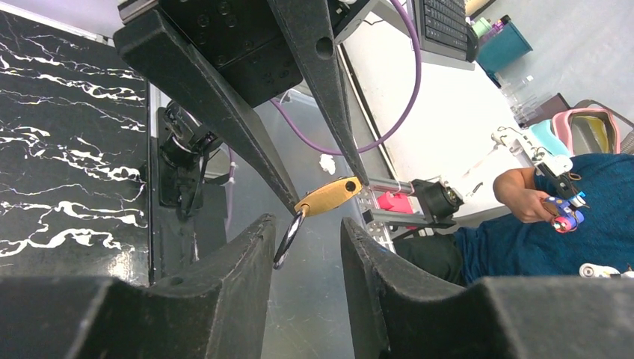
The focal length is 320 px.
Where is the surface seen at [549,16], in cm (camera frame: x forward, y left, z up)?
(208.0, -155.7, 108.6)

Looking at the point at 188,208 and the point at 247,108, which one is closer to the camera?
the point at 247,108

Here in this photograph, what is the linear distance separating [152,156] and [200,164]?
0.258 feet

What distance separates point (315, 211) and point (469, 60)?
0.876 metres

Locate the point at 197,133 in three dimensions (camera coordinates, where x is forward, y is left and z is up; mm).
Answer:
(475, 168, 72)

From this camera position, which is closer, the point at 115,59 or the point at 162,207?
the point at 162,207

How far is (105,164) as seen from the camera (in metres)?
0.484

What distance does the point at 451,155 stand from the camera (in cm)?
228.8

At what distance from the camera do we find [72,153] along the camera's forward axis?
462 mm

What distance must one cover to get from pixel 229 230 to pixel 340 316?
0.272 metres

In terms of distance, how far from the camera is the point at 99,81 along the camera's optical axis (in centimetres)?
54.5

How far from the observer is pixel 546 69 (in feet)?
6.789

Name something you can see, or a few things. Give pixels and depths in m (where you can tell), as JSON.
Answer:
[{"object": "padlock", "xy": [330, 196], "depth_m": 0.169}, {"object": "shackle", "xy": [288, 239]}]

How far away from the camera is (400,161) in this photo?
2.608 meters

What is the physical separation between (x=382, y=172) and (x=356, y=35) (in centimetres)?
141.6

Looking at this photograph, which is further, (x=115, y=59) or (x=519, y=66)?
(x=519, y=66)

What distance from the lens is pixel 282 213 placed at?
26.04 inches

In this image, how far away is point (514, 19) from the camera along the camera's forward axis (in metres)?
2.239
